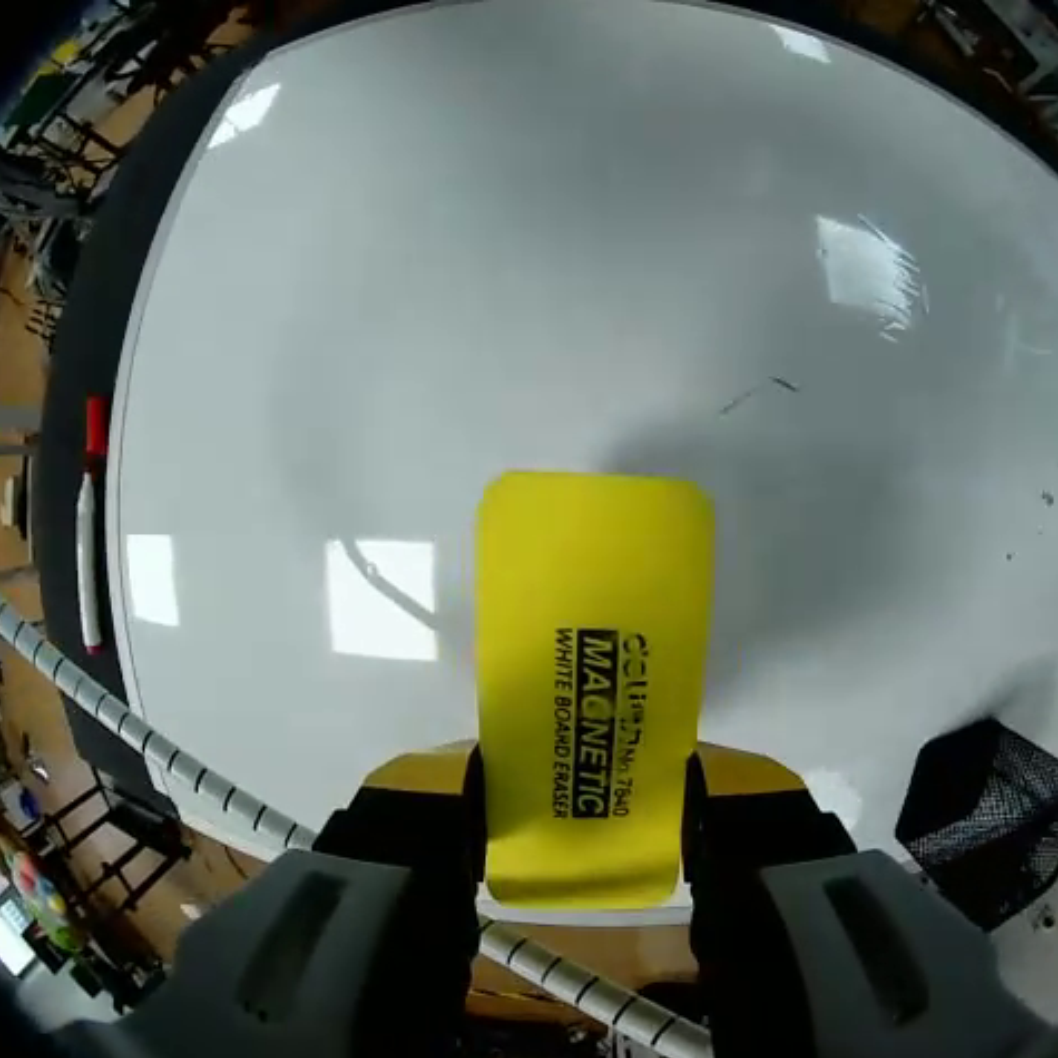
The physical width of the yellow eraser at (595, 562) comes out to 4.4 centimetres.
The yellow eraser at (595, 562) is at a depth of 8.8 centimetres.
